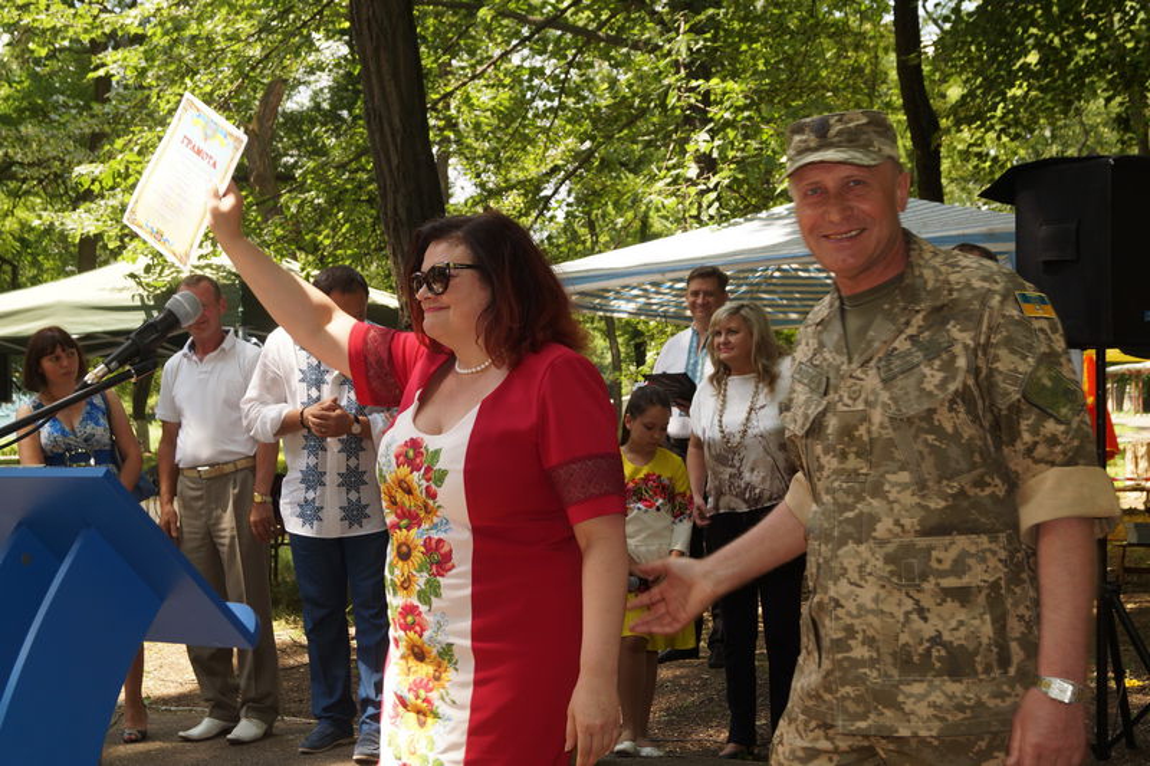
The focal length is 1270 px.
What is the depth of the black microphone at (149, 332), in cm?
270.9
